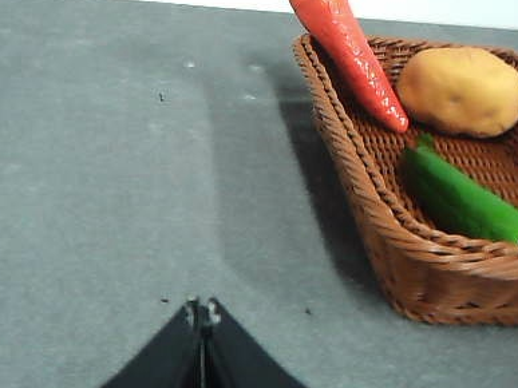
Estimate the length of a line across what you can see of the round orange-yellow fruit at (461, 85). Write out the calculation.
Real size ≈ 6.6 cm
Edges: (455, 133), (467, 46)
Size in the image = √((467 − 455)² + (133 − 46)²) = 88 px
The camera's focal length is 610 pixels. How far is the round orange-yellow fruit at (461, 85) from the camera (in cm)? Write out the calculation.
Depth = focal length × real size ÷ size in the image = 610 × 6.6 ÷ 88 = 45.8 cm
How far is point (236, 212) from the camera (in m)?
0.376
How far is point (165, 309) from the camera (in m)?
0.297
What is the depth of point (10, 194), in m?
0.364
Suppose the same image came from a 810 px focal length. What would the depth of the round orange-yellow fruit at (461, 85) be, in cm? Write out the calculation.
Depth = focal length × real size ÷ size in the image = 810 × 6.6 ÷ 88 = 60.8 cm
